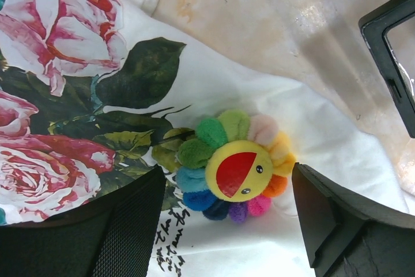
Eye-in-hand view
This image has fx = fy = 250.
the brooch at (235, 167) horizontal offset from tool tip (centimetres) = 0.2 to the right
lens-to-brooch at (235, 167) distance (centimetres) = 14.4
